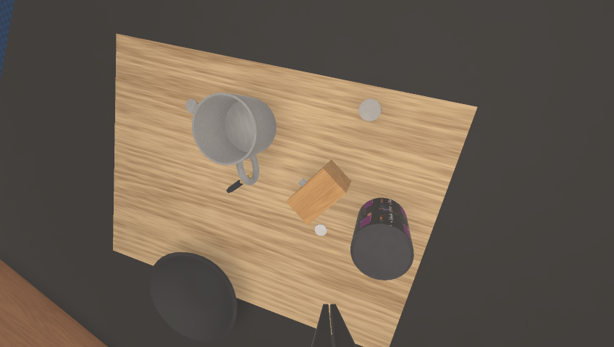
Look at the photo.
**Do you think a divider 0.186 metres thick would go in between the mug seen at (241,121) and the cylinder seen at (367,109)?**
Nope.

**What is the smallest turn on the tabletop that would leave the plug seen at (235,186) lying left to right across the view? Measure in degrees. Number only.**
35

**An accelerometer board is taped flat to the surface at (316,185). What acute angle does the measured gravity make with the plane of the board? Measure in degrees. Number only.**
90

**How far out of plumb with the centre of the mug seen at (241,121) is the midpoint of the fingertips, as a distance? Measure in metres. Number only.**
0.200

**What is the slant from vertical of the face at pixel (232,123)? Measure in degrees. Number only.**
90

